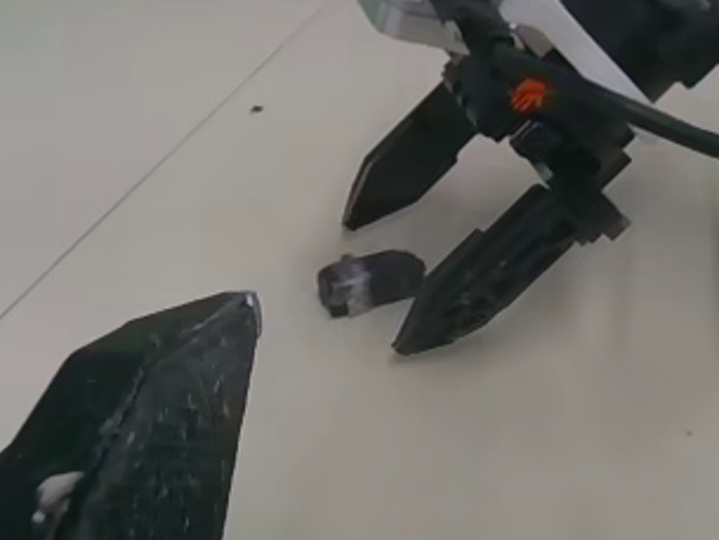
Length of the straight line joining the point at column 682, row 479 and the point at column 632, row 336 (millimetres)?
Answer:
61
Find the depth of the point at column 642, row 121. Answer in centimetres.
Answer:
25.0
